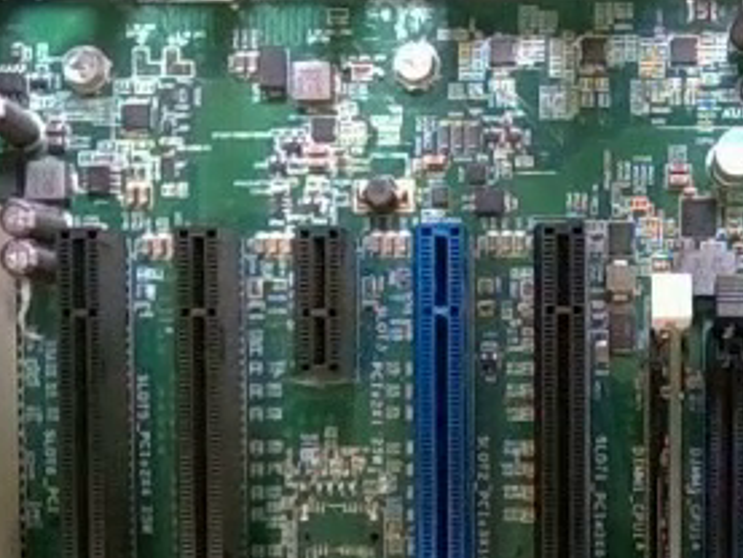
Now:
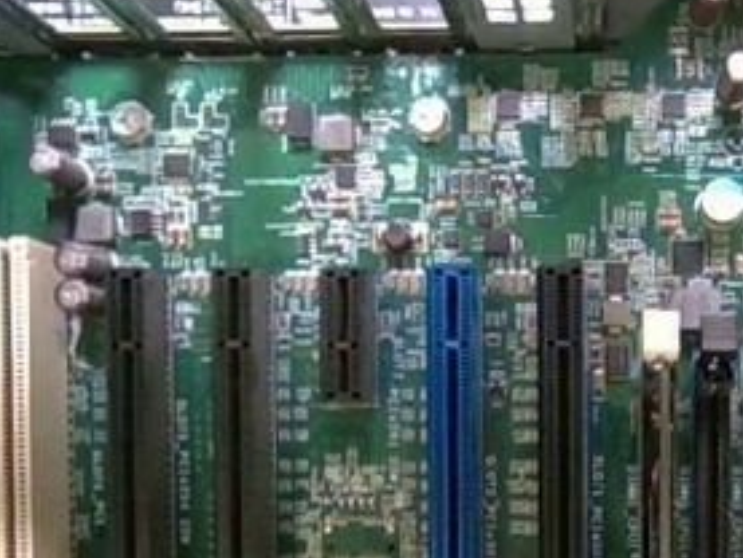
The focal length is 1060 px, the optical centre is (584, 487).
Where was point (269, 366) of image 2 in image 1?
[239, 337]
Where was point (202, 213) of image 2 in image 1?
[165, 169]
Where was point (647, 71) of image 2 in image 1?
[655, 13]
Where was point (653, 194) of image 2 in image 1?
[661, 148]
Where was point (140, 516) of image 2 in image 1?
[96, 502]
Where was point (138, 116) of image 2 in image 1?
[94, 62]
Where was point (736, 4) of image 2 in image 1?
out of view
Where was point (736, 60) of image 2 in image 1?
out of view
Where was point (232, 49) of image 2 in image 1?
out of view
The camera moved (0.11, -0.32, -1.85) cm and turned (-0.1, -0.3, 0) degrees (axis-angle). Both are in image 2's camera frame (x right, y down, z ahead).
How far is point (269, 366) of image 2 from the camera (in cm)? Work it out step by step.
In image 1: (239, 337)
Lens distortion: small
Without the rotation = (239, 337) rotated by (0.1, 0.3, 0) degrees = (245, 335)
Shift in y = 335 − 366 = -31 px
Pixels from centre = 335 − 487 = -152 px
Depth = (focal length × move down − pixels from centre × move ahead) ÷ shift = (1060 × (-0.32) − (-152) × (-1.85)) ÷ (-31) = (-339.2 − 281.2) ÷ (-31) = -620.4 ÷ (-31) = 20.0 cm
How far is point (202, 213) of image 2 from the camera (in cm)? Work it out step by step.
In image 1: (165, 169)
Lens distortion: small
Without the rotation = (165, 169) rotated by (0.1, 0.3, 0) degrees = (171, 168)
Shift in y = 168 − 213 = -45 px
Pixels from centre = 168 − 487 = -319 px
Depth = (focal length × move down − pixels from centre × move ahead) ÷ shift = (1060 × (-0.32) − (-319) × (-1.85)) ÷ (-45) = (-339.2 − 590.15) ÷ (-45) = -929.35 ÷ (-45) = 20.7 cm
